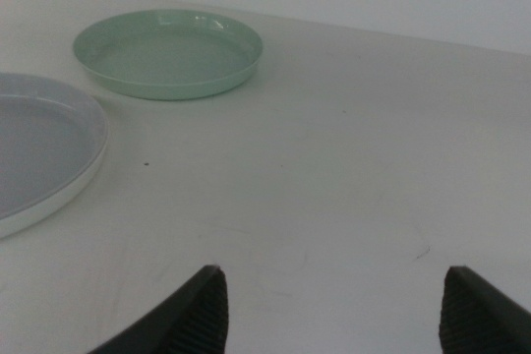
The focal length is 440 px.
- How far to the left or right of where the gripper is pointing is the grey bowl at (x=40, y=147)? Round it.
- Just about 21 cm left.
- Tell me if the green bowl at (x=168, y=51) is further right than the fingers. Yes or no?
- no
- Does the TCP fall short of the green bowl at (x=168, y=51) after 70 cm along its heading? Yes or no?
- no
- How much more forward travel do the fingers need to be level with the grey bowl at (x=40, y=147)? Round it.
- About 22 cm, forward only.
